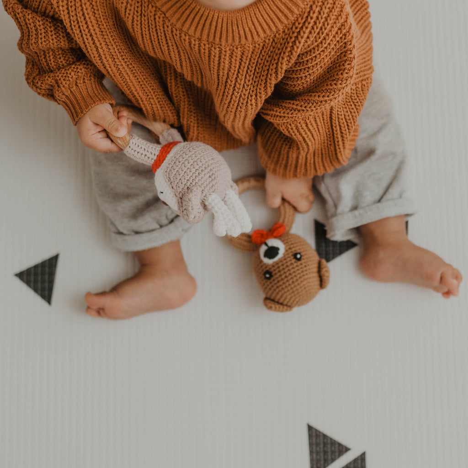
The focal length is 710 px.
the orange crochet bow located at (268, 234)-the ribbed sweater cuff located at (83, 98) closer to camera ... ribbed sweater cuff
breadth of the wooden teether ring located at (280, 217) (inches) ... 3.4
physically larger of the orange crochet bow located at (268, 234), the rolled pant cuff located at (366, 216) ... rolled pant cuff
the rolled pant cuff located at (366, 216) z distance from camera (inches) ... 31.2
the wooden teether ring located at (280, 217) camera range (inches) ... 32.6
